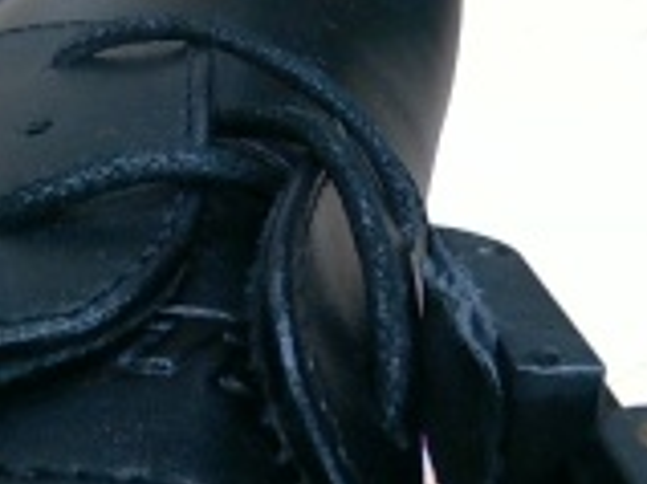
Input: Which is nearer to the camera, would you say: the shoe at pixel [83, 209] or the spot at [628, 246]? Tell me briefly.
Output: Going with the shoe at pixel [83, 209].
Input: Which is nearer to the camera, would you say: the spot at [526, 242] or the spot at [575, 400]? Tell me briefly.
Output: Going with the spot at [575, 400].
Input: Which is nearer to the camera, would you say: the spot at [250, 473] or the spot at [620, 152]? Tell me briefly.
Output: Going with the spot at [250, 473].
